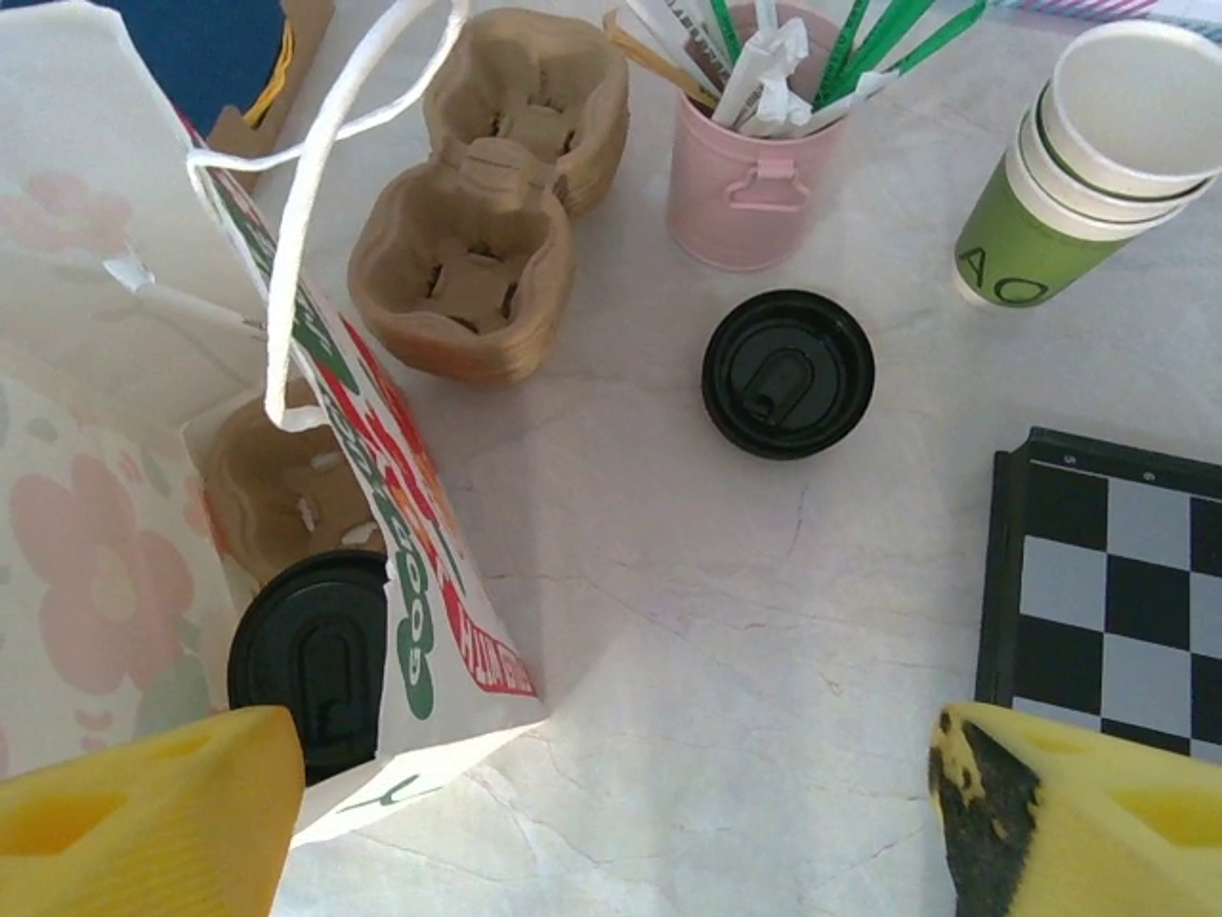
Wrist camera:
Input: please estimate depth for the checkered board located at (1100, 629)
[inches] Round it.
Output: Roughly 14 in
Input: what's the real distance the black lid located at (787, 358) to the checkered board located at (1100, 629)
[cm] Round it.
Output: Roughly 20 cm
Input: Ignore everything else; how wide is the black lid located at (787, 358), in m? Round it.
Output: Roughly 0.09 m
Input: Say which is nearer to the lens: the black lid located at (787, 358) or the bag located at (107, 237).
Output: The bag
